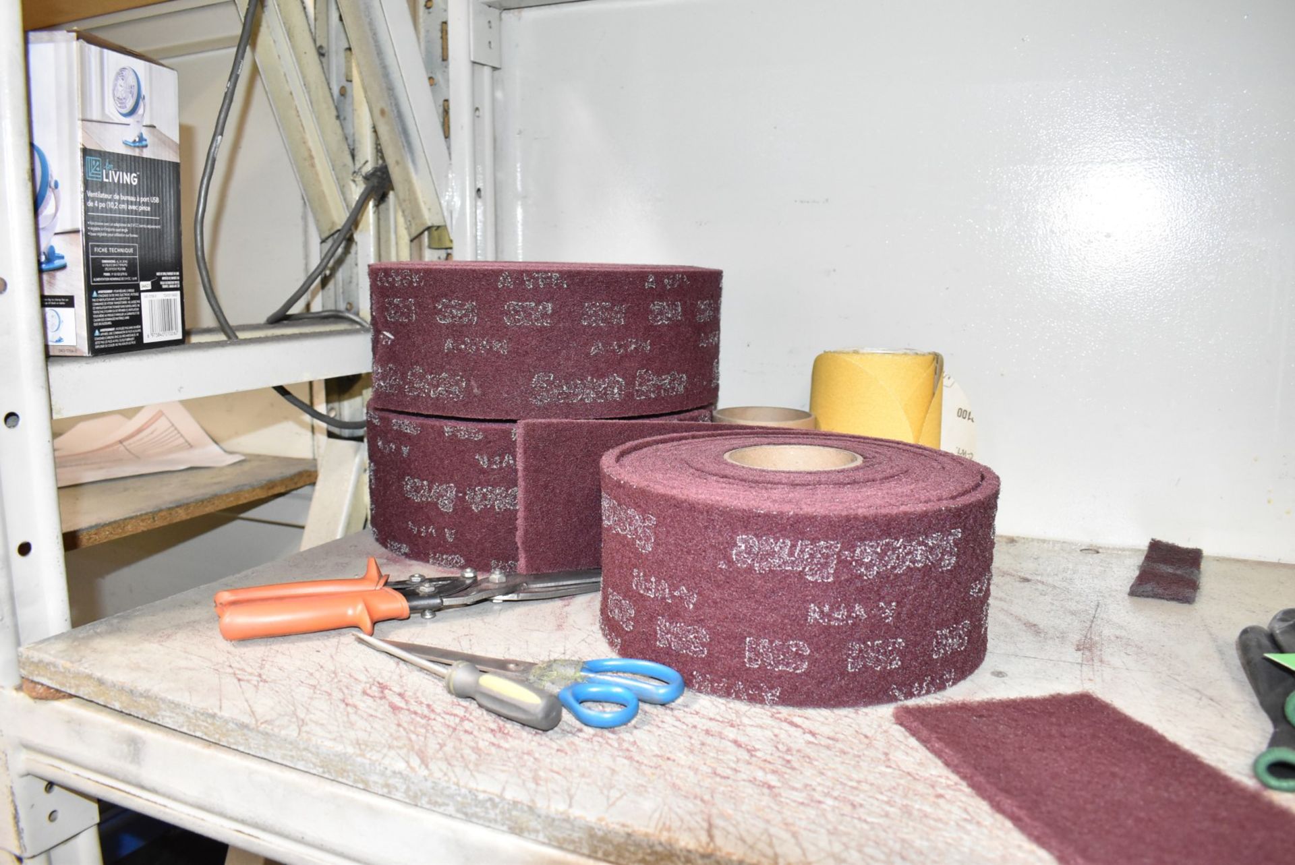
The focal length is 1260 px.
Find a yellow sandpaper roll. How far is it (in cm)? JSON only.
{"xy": [879, 394], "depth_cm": 97.0}
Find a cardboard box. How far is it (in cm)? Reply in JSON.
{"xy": [105, 195], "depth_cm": 80.0}
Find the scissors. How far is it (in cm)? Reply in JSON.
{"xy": [579, 681], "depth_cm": 70.8}
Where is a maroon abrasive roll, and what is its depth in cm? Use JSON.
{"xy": [798, 562], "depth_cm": 68.1}
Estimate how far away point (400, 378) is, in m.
0.918
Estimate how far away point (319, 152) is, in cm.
115.7
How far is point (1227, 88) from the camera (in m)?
0.949
